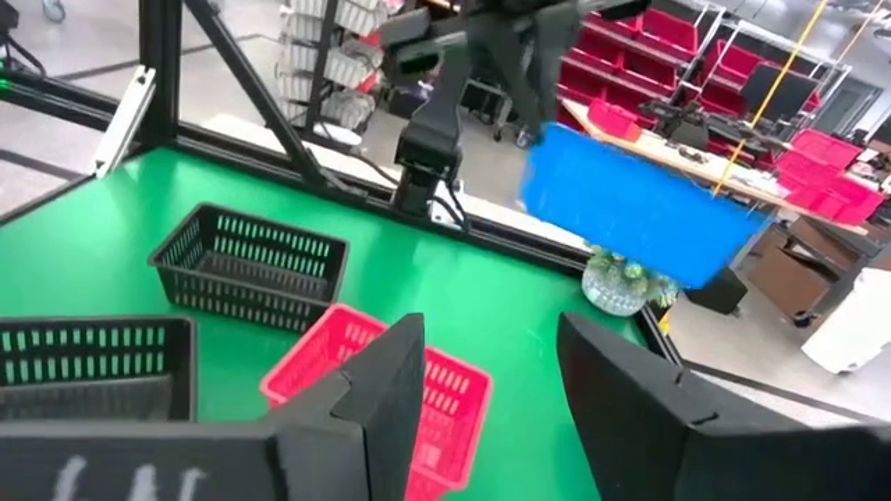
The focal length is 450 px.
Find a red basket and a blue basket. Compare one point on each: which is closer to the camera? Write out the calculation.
Red basket: pixel (344, 329), depth ≈ 39.0 cm
Blue basket: pixel (599, 192), depth ≈ 27.8 cm
Comparison: 27.8 < 39.0
Answer: blue basket
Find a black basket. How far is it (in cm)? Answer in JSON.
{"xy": [248, 269], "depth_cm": 46.6}
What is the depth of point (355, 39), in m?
2.624
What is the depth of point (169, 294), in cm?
38.3
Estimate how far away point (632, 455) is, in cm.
7.2
